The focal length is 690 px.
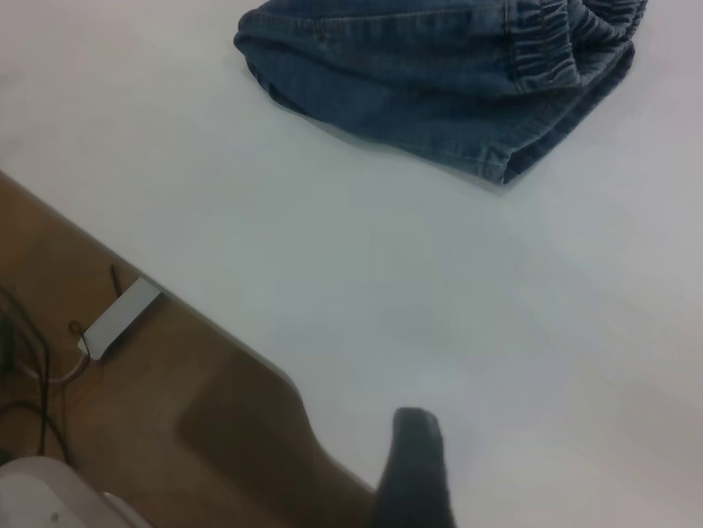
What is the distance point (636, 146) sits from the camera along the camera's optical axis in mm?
518

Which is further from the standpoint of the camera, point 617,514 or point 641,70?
point 641,70

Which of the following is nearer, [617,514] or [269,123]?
[617,514]

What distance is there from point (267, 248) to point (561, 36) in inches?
9.94

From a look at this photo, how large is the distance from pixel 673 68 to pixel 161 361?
1.109 metres

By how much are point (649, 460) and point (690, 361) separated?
0.232 ft

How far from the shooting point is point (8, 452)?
1.316m

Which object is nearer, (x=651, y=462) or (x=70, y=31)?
(x=651, y=462)

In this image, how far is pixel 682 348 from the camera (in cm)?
43.6

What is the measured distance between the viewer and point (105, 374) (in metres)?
1.383

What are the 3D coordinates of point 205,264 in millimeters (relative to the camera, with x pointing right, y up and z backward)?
(-104, 0, -490)

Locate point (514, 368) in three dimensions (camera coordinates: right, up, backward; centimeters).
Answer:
(10.3, -6.6, -43.6)

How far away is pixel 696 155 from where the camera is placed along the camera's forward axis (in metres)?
0.510

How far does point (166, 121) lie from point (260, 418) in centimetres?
86.3

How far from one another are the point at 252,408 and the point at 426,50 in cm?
96.0

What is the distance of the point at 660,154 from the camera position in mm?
512

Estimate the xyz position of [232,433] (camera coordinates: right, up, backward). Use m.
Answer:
(-0.227, -0.324, -1.309)

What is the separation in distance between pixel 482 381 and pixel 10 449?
118.6cm

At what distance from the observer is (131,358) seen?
4.580ft

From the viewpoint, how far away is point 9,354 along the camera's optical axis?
1.413 meters

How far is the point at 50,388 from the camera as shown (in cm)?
137.7
